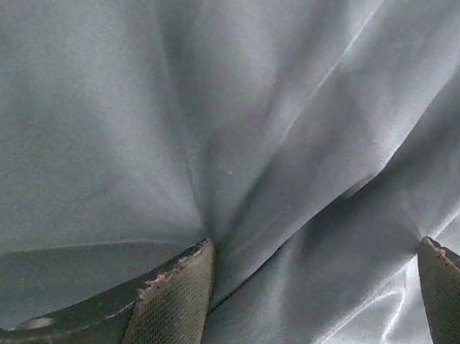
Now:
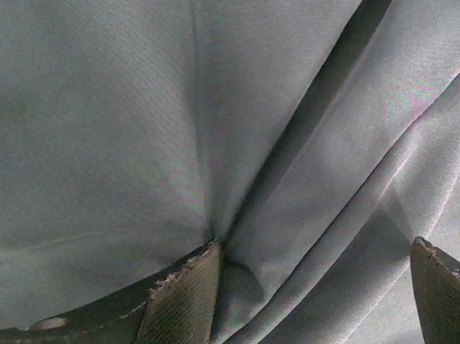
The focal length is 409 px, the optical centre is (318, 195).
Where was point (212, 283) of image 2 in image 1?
on the gripper
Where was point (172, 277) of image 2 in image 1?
on the gripper
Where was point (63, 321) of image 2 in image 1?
on the gripper
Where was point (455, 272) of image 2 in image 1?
on the gripper
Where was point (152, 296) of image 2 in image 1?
on the gripper
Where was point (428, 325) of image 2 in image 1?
on the gripper
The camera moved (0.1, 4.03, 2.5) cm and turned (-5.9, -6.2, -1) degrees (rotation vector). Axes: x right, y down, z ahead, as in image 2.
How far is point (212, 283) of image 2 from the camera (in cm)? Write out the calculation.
In image 1: it moves with the camera, so can't triangulate
Estimated depth ≈ 13.4 cm
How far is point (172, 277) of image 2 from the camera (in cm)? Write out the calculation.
In image 1: it moves with the camera, so can't triangulate
Estimated depth ≈ 10.5 cm
